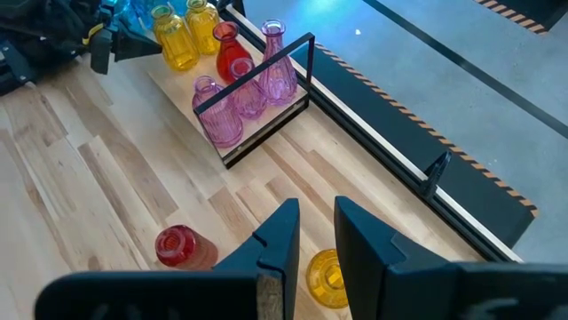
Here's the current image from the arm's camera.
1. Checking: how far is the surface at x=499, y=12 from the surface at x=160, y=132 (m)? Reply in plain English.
About 2.298 m.
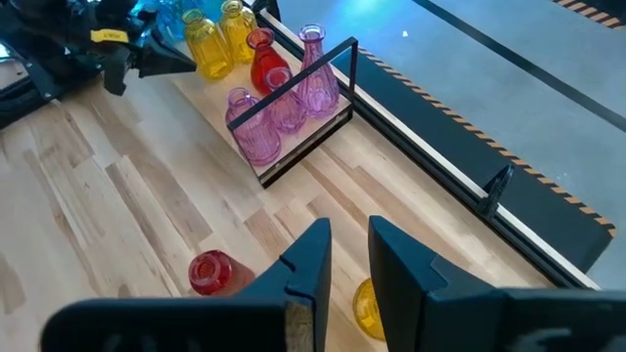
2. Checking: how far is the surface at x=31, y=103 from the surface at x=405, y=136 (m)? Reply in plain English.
About 0.716 m.
